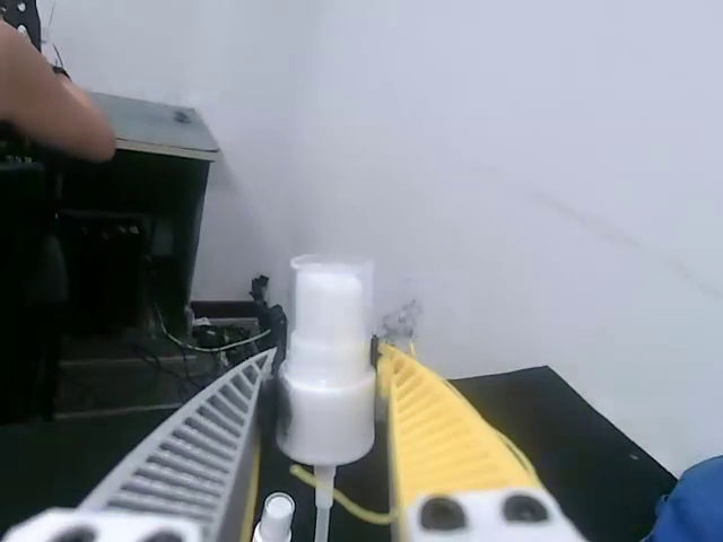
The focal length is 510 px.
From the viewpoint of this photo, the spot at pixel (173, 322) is 1.99 metres away.
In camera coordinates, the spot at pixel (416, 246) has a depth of 1.21 metres.
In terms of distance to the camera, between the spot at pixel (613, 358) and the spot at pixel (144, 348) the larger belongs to the spot at pixel (144, 348).
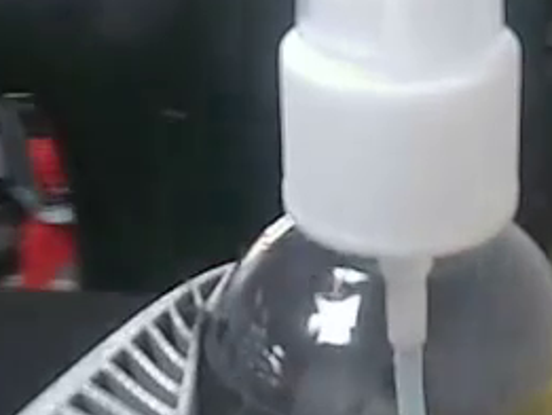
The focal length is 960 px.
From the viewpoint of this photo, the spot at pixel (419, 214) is 0.09 metres away.
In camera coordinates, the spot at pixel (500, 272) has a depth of 0.10 metres.
